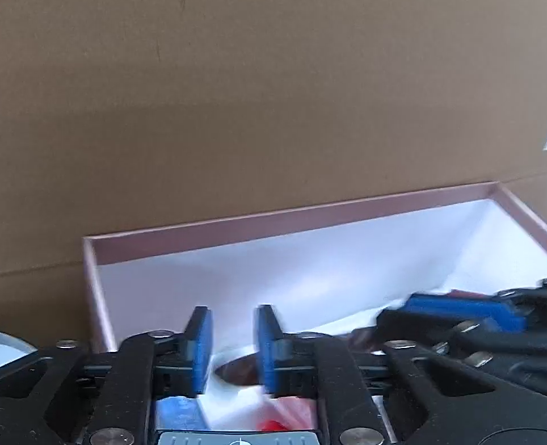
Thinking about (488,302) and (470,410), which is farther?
(488,302)

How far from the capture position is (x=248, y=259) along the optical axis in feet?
0.703

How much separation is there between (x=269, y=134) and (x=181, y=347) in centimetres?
10.1

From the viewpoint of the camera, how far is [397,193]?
0.253 metres

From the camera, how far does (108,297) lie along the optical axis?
180mm

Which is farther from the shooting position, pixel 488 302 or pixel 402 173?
pixel 402 173

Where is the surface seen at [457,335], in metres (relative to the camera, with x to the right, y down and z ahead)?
(0.067, 0.040, 0.139)

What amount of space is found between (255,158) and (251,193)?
0.75 inches

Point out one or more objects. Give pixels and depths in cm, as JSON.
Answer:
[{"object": "large cardboard box", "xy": [192, 28], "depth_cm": 12.9}]

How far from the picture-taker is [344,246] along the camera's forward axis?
252 mm

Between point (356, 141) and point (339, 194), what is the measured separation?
0.106ft

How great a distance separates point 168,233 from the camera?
0.583 feet

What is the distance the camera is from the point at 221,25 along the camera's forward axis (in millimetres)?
133

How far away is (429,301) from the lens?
179 millimetres

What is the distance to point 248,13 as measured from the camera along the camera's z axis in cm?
13.5

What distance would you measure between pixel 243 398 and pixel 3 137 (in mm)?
183

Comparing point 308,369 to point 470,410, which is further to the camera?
point 308,369

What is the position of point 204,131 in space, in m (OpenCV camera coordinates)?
(-0.026, -0.035, 0.159)
